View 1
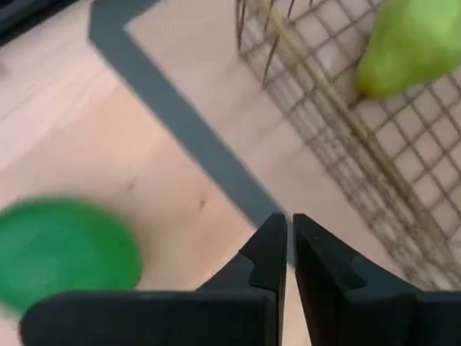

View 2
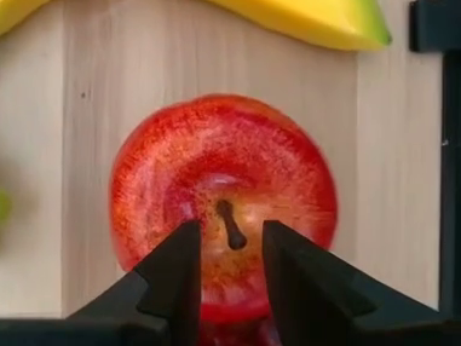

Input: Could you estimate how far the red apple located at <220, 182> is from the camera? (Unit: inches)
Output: 4.6
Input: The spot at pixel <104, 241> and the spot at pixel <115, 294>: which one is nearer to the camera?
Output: spot at pixel <115, 294>
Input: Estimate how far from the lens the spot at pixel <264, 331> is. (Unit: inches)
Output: 6.2
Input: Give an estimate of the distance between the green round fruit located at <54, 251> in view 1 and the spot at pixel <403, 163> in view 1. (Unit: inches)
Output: 10.2
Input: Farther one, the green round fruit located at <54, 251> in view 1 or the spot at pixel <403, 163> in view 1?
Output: spot at pixel <403, 163> in view 1
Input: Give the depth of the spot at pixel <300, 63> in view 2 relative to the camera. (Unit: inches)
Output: 7.6
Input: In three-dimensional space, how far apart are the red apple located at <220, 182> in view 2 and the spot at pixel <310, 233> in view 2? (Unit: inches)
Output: 1.3
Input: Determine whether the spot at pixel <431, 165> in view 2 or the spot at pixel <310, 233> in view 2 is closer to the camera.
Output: spot at pixel <310, 233> in view 2
